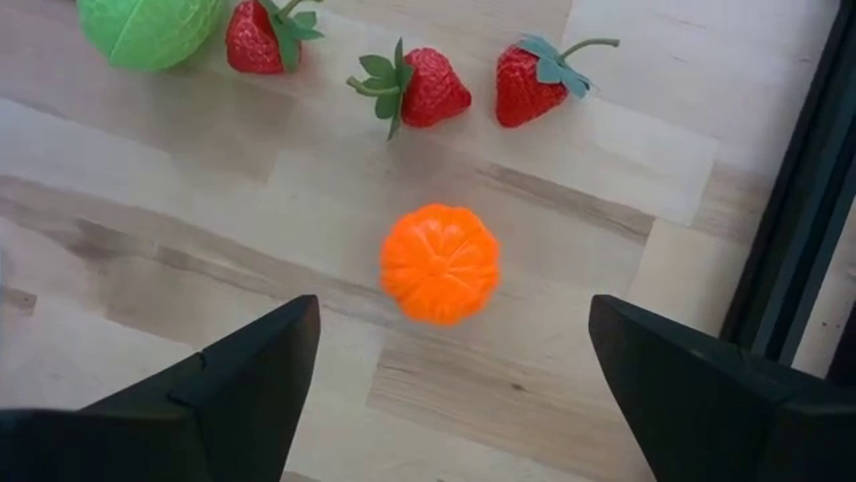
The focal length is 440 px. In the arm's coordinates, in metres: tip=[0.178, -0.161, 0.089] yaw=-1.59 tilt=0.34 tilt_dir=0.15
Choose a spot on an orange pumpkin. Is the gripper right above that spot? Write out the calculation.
Orange pumpkin: at (442, 247)
Spot straight below the gripper: (462, 282)
Offset right in the picture ≈ -0.008 m
Offset up in the picture ≈ 0.014 m
Picture right, in the arm's axes = (cos(yaw), sin(yaw)) = (cos(-1.59), sin(-1.59)) = (-0.019, -1.000)
Picture up, in the arm's axes = (-sin(yaw), cos(yaw)) = (1.000, -0.019)
Move = offset right × picture right + offset up × picture up = -0.008 × (-0.019, -1.000) + 0.014 × (1.000, -0.019) = (0.014, 0.008) m
New position = tip + move = (0.178, -0.161) + (0.014, 0.008) = (0.192, -0.153) m
Distance to move = √(0.014² + 0.008²) = 0.016 m
Lined up (within 0.02 m)? 0.016 < 0.02, so yes
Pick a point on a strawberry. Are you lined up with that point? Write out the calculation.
Strawberry: at (417, 89)
Spot straight below the gripper: (462, 282)
Offset right in the picture ≈ -0.018 m
Offset up in the picture ≈ 0.079 m
Picture right, in the arm's axes = (cos(yaw), sin(yaw)) = (cos(-1.59), sin(-1.59)) = (-0.019, -1.000)
Picture up, in the arm's axes = (-sin(yaw), cos(yaw)) = (1.000, -0.019)
Move = offset right × picture right + offset up × picture up = -0.018 × (-0.019, -1.000) + 0.079 × (1.000, -0.019) = (0.079, 0.016) m
New position = tip + move = (0.178, -0.161) + (0.079, 0.016) = (0.257, -0.145) m
Distance to move = √(0.079² + 0.016²) = 0.081 m
Lined up (within 0.02 m)? 0.081 ≥ 0.02, so no
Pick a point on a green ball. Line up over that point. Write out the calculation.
Green ball: at (147, 34)
Spot straight below the gripper: (462, 282)
Offset right in the picture ≈ -0.124 m
Offset up in the picture ≈ 0.098 m
Picture right, in the arm's axes = (cos(yaw), sin(yaw)) = (cos(-1.59), sin(-1.59)) = (-0.019, -1.000)
Picture up, in the arm's axes = (-sin(yaw), cos(yaw)) = (1.000, -0.019)
Move = offset right × picture right + offset up × picture up = -0.124 × (-0.019, -1.000) + 0.098 × (1.000, -0.019) = (0.100, 0.122) m
New position = tip + move = (0.178, -0.161) + (0.100, 0.122) = (0.278, -0.039) m
Distance to move = √(0.100² + 0.122²) = 0.158 m
Lined up before the move (within 0.02 m)? 0.158 ≥ 0.02, so no
